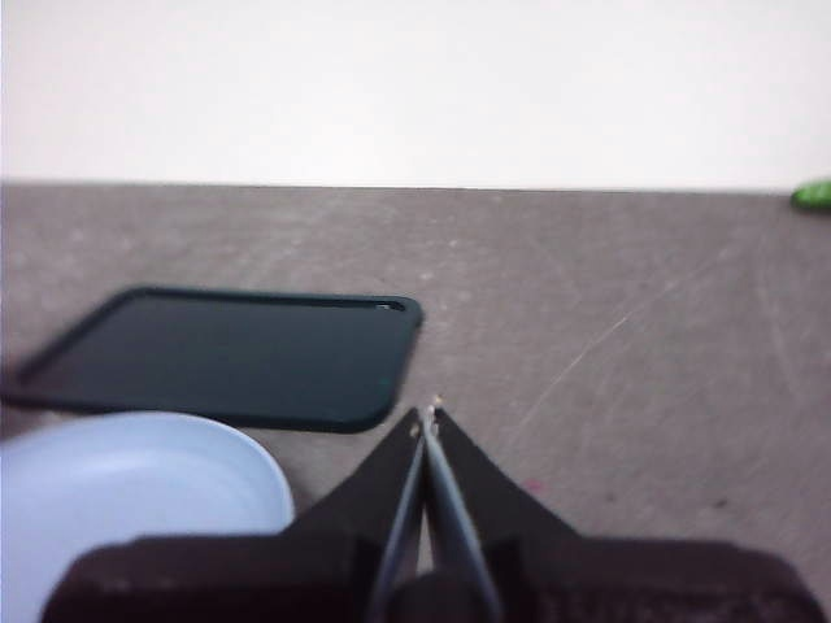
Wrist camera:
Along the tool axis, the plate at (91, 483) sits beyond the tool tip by 15.8 cm.
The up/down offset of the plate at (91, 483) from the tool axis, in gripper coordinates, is 13.0 cm down.
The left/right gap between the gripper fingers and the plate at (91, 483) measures 18.1 cm to the left.
